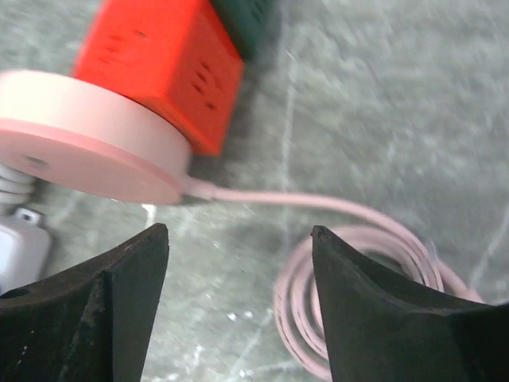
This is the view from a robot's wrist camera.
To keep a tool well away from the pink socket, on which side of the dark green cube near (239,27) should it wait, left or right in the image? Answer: Right.
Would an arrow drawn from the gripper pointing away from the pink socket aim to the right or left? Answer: Right.
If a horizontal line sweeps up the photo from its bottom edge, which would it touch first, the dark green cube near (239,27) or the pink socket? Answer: The pink socket.
